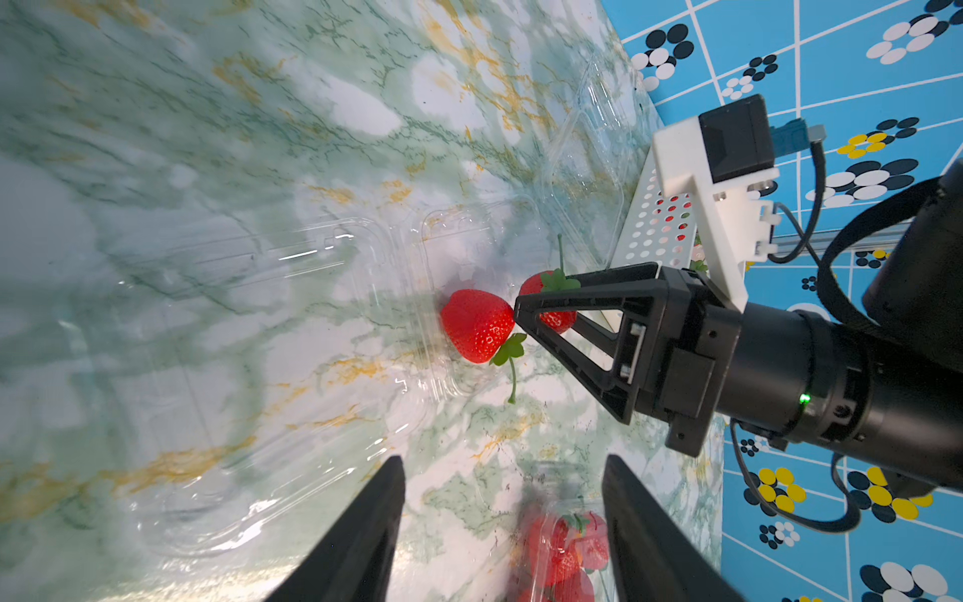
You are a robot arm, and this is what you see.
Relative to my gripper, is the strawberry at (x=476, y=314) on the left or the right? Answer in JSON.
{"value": "left"}
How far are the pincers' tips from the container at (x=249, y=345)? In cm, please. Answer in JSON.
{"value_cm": 11.6}
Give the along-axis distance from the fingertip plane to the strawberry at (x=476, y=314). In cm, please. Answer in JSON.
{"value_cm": 10.5}
